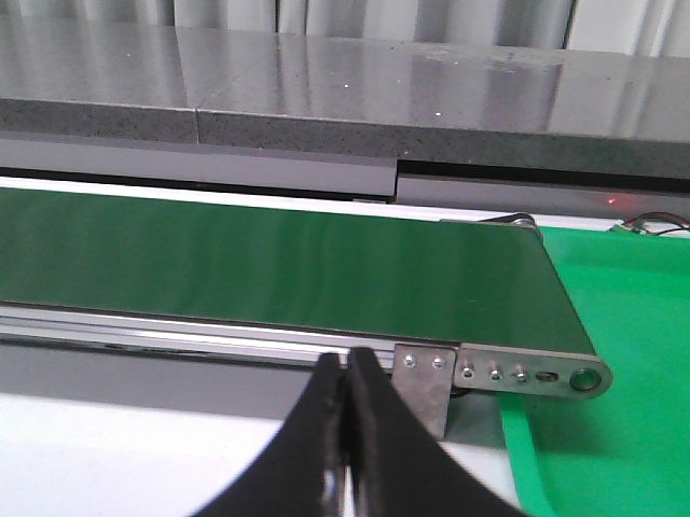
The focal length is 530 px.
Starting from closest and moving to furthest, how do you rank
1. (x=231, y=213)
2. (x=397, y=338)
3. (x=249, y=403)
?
(x=397, y=338) → (x=249, y=403) → (x=231, y=213)

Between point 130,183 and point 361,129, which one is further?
point 130,183

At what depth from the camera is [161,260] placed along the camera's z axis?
35.1 cm

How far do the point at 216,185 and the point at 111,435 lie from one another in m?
0.36

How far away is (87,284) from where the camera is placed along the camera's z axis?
1.057 feet

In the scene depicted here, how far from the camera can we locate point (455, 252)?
37.7 centimetres

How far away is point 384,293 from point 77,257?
7.92 inches

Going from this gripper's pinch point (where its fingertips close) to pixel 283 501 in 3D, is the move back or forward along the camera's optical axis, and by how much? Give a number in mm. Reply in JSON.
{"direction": "back", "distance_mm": 53}

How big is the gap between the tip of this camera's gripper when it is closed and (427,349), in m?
0.18

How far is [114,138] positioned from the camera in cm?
59.8

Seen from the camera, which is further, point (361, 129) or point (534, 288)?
point (361, 129)

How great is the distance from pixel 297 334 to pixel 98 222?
0.20 m

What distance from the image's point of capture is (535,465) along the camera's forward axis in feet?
0.88

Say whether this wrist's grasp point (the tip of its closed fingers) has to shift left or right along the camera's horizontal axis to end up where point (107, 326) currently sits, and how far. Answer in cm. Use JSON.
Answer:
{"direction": "left", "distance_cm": 13.6}

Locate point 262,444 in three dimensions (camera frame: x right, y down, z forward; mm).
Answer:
(-46, 116, 312)

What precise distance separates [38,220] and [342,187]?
31.8 cm

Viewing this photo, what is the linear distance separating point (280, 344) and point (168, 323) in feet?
0.21

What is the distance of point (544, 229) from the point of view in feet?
1.63

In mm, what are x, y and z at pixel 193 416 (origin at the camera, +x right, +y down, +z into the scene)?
(-91, 105, 328)

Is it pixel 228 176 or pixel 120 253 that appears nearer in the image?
pixel 120 253

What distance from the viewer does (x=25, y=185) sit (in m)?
0.60

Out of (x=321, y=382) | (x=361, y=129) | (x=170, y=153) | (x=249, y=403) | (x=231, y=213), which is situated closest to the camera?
(x=321, y=382)

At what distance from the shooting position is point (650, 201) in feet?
1.94

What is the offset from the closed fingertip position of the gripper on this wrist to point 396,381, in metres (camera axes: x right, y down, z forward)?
(0.028, 0.045, 0.184)

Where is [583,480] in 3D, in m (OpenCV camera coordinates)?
(0.133, 0.129, 0.294)

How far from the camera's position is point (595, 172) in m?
0.58

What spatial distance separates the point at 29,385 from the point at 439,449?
34.9 centimetres
